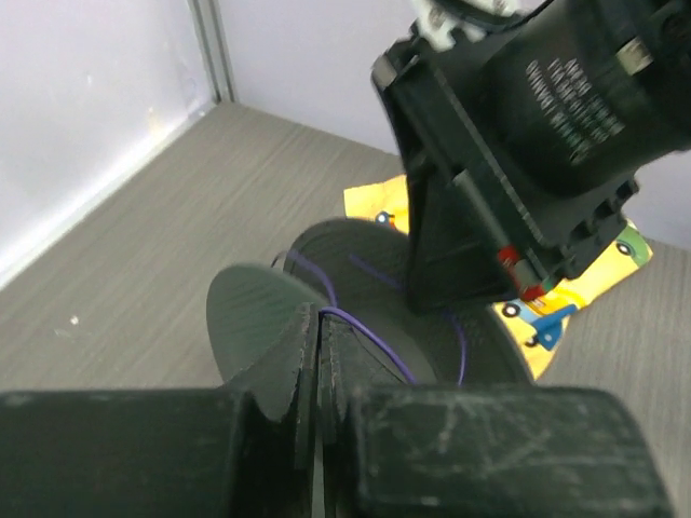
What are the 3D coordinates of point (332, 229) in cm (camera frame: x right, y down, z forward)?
(-0.8, -1.6, 25.4)

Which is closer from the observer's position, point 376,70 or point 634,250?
point 376,70

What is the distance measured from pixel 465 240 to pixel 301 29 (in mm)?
521

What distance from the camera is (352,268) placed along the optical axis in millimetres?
256

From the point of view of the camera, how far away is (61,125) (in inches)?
20.87

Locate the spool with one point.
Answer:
(252, 308)

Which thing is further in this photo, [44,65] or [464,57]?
[44,65]

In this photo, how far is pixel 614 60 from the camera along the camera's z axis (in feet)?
0.381

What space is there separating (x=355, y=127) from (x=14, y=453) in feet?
2.156

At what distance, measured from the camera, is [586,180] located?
5.56 inches

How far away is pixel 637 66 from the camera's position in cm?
11.4

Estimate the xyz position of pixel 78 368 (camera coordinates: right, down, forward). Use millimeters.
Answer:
(-259, 106, 437)

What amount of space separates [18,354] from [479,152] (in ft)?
1.612

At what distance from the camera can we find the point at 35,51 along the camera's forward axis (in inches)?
18.71

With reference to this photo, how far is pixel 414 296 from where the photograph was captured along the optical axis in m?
0.225

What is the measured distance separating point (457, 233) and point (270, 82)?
58.6 centimetres

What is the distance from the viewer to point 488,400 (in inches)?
1.36

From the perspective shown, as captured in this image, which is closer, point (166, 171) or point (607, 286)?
point (607, 286)
